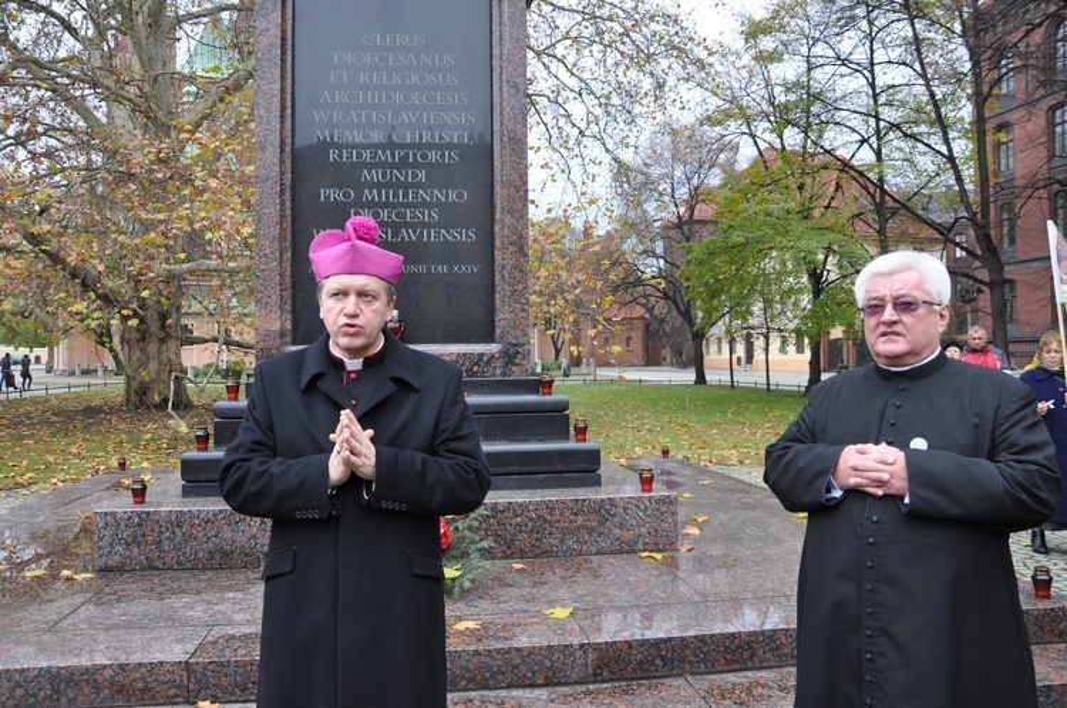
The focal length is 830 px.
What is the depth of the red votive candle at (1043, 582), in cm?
465.6
